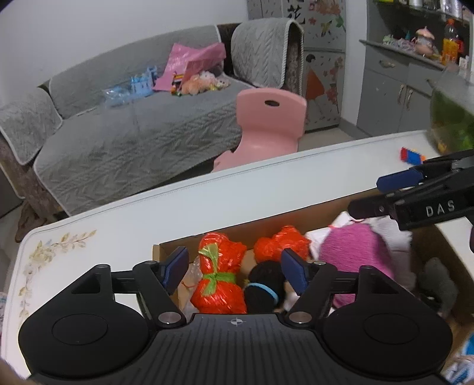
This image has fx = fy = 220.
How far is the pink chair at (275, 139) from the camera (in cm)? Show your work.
Physical size ≈ 23.4 cm
Edge pixels: (240, 127), (298, 148)
Size in the image = √((298 − 240)² + (148 − 127)²) = 62 px
Depth = focal length × physical size / size in the image = 220 × 23.4 / 62 = 83.0 cm
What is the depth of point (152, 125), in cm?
82.8
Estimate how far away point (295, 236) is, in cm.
21.9
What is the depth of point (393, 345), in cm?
3.9
